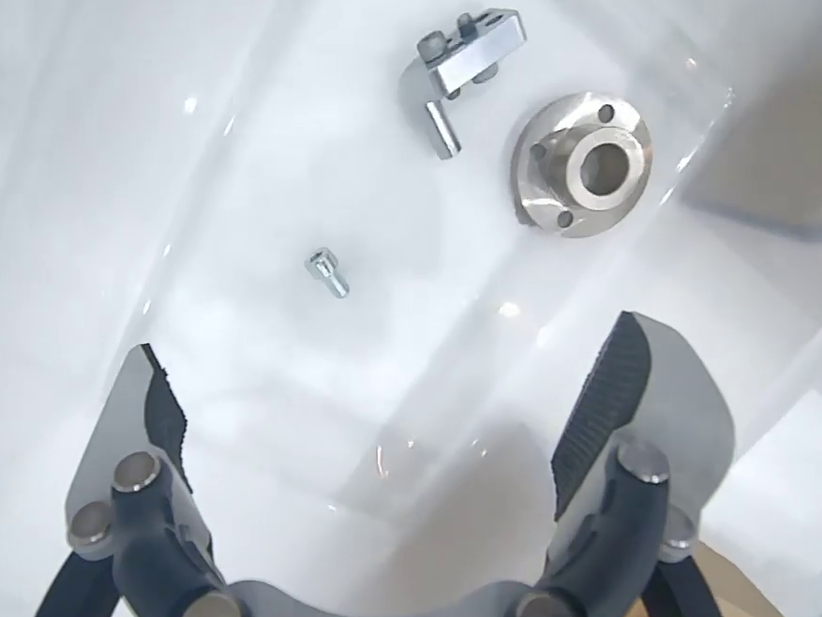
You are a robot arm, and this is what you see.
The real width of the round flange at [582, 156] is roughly 5.6 cm.
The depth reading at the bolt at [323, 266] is 19.4 cm.
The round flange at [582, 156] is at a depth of 17.1 cm.
